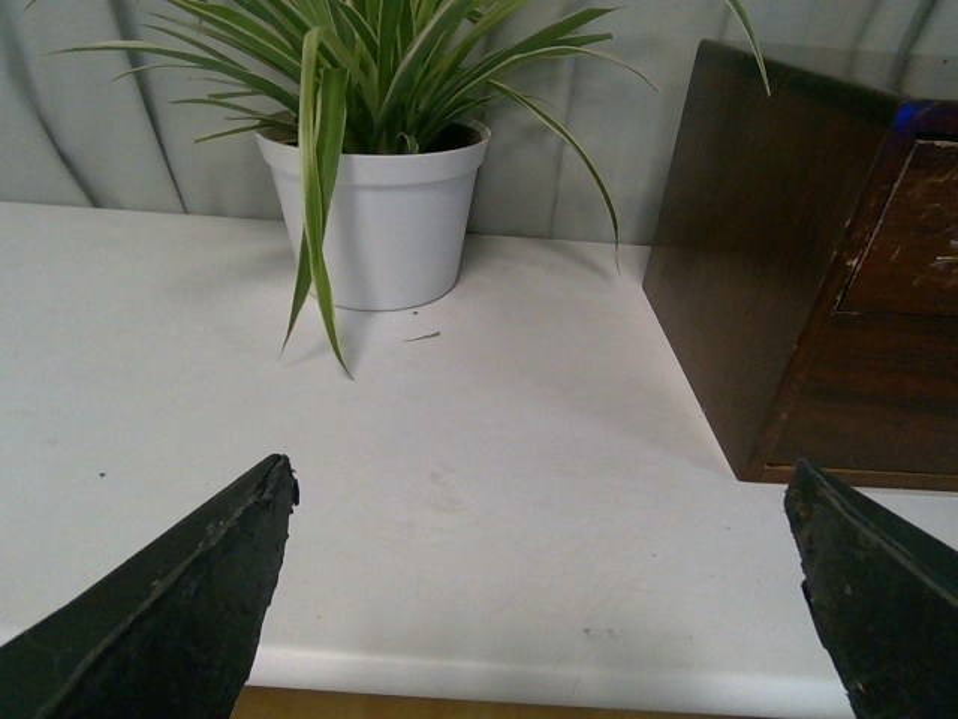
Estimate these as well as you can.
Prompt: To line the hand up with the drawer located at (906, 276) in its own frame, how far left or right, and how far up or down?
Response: It's 18.9 cm to the right and 3.4 cm down.

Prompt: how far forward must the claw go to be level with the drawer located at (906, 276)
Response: Roughly 18.1 cm.

